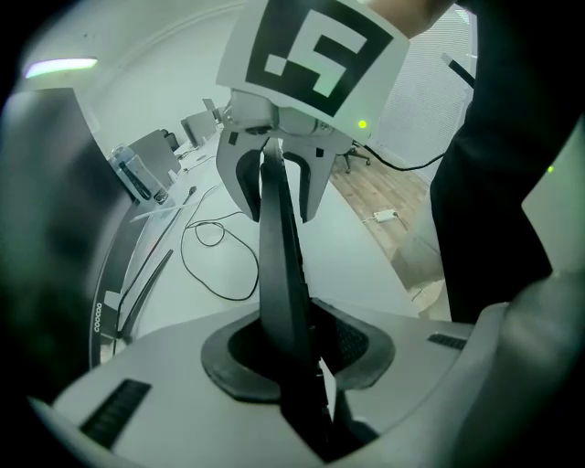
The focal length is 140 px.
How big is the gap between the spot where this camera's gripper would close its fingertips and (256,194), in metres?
0.122

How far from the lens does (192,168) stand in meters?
0.559

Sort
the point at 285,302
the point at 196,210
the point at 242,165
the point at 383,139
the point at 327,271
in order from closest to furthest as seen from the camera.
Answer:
the point at 285,302 < the point at 242,165 < the point at 327,271 < the point at 196,210 < the point at 383,139

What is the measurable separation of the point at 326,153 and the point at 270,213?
0.071 meters

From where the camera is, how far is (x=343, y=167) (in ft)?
5.988

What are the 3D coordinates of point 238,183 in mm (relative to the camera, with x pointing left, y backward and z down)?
(52, -124, -48)

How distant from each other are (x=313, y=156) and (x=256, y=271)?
0.169 meters

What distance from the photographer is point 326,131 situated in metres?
0.081

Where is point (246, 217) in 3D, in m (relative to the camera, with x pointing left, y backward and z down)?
(0.094, -0.274, -0.033)

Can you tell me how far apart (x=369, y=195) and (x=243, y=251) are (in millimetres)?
1605

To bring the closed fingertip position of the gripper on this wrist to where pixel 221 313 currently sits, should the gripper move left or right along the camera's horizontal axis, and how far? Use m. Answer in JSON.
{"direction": "left", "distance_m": 0.108}

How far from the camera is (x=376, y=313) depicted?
140 mm

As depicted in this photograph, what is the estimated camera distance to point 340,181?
1.631 m

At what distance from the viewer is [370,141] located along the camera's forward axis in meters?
2.219

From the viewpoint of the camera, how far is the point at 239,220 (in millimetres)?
272

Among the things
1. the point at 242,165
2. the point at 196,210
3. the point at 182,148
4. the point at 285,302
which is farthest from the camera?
the point at 182,148

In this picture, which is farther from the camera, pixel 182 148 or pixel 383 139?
pixel 383 139

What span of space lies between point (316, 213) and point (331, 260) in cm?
9.6

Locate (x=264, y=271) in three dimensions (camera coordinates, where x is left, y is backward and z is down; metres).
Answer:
(0.018, -0.087, 0.025)

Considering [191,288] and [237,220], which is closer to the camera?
[191,288]

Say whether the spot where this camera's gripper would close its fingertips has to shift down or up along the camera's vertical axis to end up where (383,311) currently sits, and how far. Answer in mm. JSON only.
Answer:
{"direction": "down", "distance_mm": 44}

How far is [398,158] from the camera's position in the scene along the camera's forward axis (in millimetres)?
1821

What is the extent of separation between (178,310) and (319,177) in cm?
28.3

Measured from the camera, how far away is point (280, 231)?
0.100 metres

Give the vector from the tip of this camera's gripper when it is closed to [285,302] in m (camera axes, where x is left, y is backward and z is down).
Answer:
(0.012, 0.040, -0.016)

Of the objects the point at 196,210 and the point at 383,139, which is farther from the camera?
the point at 383,139

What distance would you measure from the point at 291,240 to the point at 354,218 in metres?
0.177
